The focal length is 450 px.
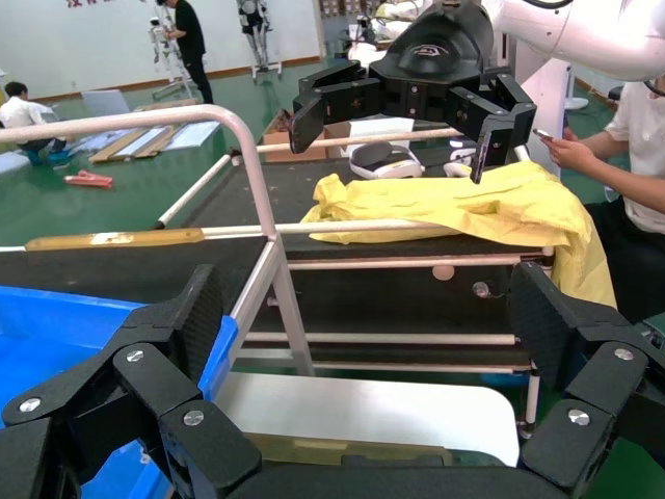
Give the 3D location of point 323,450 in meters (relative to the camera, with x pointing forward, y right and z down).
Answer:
(0.631, -0.012, 0.283)

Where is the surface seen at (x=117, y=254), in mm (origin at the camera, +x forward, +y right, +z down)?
(821, -388, 9)

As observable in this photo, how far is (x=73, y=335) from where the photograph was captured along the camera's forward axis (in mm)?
570

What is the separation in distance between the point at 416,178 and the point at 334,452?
0.909m

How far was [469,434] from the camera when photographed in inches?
25.63

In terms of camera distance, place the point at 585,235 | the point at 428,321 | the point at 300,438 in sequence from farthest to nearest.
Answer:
the point at 428,321 → the point at 585,235 → the point at 300,438

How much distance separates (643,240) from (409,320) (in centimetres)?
64.3

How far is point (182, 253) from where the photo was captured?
2.601ft

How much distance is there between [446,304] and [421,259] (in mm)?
396

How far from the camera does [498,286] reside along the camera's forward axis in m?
1.486

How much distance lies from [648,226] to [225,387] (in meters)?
1.048

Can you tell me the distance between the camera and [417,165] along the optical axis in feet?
4.411

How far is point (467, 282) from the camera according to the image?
1.517 metres

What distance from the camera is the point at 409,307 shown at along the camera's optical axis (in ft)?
4.686

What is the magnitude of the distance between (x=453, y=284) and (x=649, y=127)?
701 millimetres

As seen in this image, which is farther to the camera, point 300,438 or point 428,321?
point 428,321

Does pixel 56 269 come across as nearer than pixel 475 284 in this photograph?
Yes

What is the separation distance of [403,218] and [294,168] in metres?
0.704

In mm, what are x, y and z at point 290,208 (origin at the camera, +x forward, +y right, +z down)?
(1398, -129, -126)

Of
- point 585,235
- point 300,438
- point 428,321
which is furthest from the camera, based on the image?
point 428,321

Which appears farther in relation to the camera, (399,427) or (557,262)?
(557,262)

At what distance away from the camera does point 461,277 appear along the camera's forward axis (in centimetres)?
154.7

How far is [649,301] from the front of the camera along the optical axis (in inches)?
42.84
